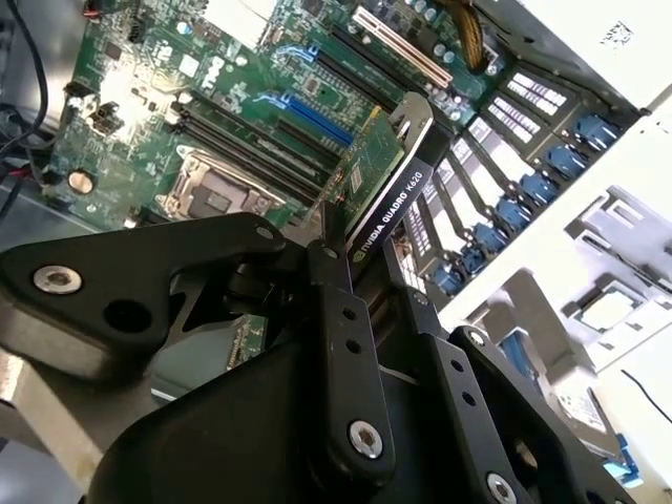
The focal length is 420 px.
distance camera the spot at pixel 621,374
Options: 821 mm | 349 mm | 535 mm | 1260 mm
Answer:
535 mm
depth of the spot at pixel 297,169
Options: 82 mm | 761 mm | 172 mm | 362 mm
Answer:
362 mm
Work out which of the spot at pixel 368,274 and the spot at pixel 576,242 is closer to the camera.
Options: the spot at pixel 368,274 | the spot at pixel 576,242
Answer:
the spot at pixel 368,274
quick q: the spot at pixel 106,320 farther from cam than the spot at pixel 508,41?
Options: No | Yes
Answer:
No
Find the distance between the spot at pixel 127,117 and the camera.
Options: 343 mm | 496 mm
Answer:
343 mm
Distance, the spot at pixel 508,41 to the spot at pixel 576,242?
Options: 490 mm | 229 mm
Answer:
229 mm
